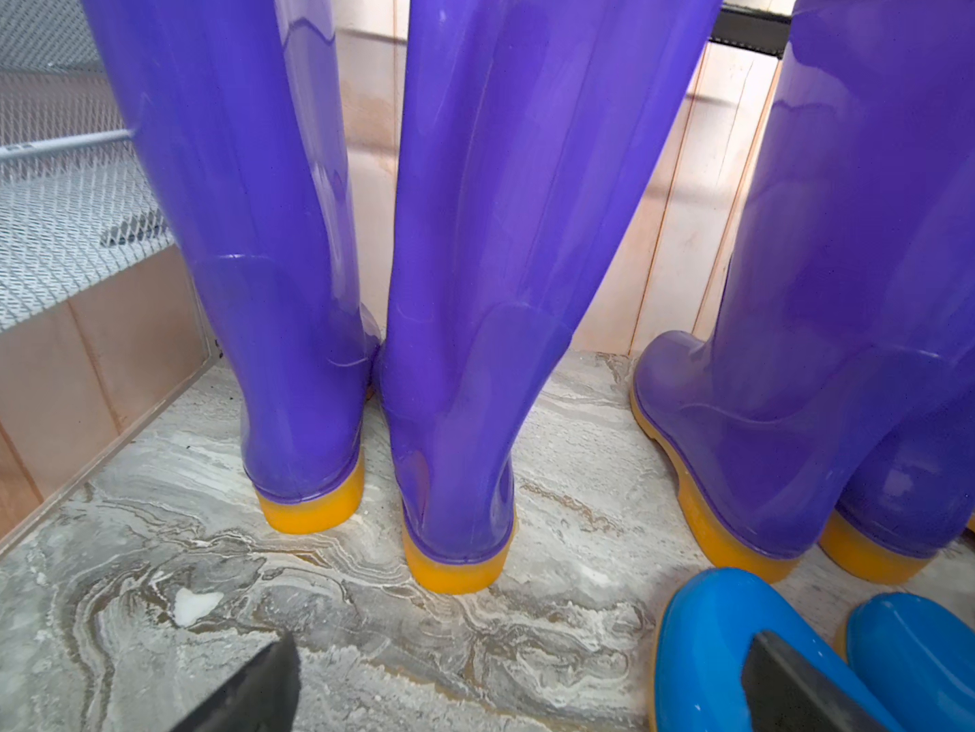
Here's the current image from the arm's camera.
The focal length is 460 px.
TCP approach offset of the purple rain boot seen at x=958, y=119	0.104 metres
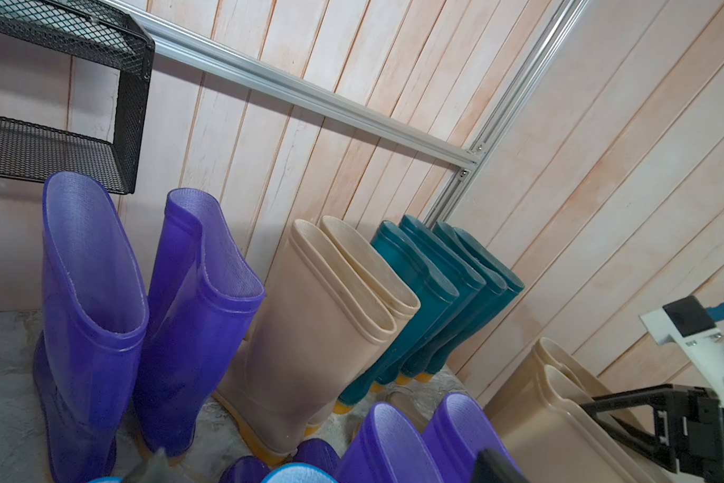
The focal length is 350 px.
TCP approach offset of the purple rain boot seen at x=208, y=293	0.166 metres
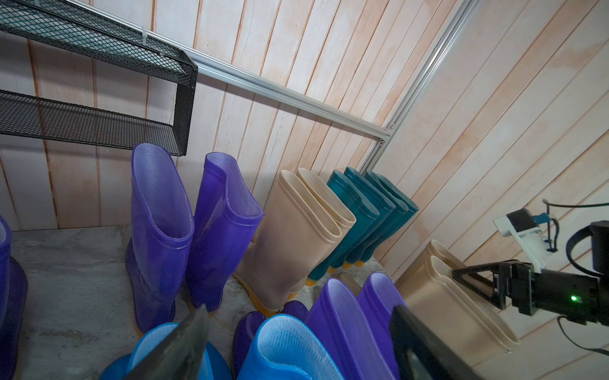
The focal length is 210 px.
TCP approach offset of the beige boot seen at x=297, y=236	0.229 metres
